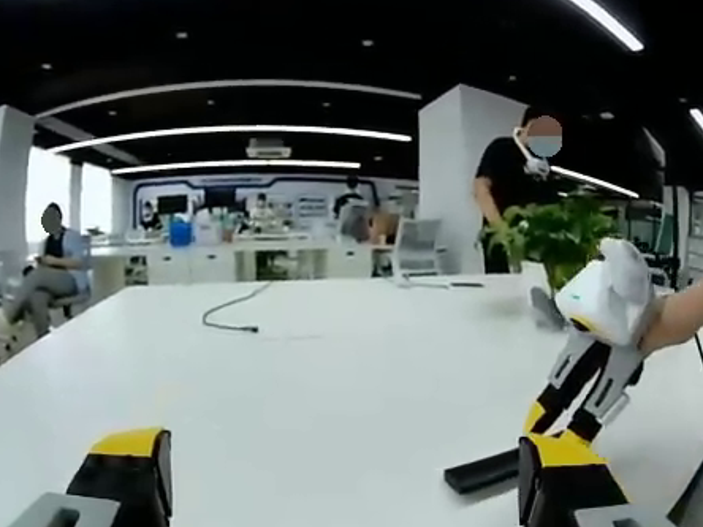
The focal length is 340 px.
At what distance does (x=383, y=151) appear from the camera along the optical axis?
4691 millimetres

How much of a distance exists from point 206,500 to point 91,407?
0.719ft

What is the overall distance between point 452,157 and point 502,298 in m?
2.568

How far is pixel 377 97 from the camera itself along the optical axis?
140.05 inches

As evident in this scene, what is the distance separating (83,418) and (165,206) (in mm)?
4744

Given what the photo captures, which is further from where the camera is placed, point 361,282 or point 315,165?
point 315,165

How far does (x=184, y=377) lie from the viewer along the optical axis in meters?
0.407

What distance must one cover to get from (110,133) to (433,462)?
525.3cm

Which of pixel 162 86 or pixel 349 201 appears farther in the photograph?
pixel 349 201

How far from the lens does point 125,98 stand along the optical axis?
2.831 m

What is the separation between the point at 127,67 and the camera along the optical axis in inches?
83.92

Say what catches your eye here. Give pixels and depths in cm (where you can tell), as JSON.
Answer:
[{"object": "green plant", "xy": [558, 236], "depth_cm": 67.2}, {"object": "white table", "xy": [301, 385], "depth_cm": 41.7}, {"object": "black cable", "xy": [249, 329]}]

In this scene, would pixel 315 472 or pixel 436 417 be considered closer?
pixel 315 472

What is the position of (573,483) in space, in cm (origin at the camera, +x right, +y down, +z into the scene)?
(6.1, 6.0, 6.1)

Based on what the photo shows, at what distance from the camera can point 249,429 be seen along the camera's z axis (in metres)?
0.309

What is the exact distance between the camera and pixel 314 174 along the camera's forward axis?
4623mm

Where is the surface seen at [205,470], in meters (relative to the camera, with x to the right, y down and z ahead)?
(-0.129, 0.183, 0.234)

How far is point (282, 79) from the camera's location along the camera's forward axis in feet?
9.546
